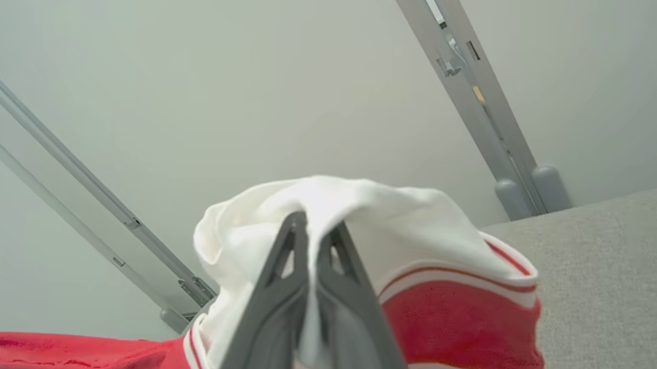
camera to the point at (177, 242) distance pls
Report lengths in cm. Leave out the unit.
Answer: 125.1
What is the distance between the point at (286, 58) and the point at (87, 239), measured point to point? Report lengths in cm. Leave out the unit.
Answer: 83.1
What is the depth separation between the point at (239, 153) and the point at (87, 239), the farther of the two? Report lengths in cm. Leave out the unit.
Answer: 21.1
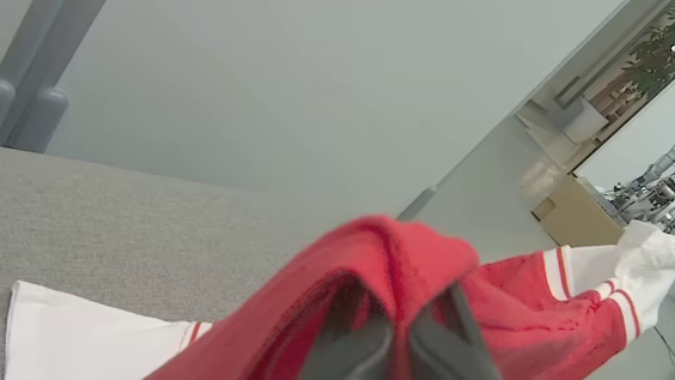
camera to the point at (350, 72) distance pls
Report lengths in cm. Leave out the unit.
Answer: 102.7
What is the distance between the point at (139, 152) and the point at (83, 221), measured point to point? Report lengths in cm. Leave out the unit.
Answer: 49.1
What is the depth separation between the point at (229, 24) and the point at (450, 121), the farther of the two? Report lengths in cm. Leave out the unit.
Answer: 46.9
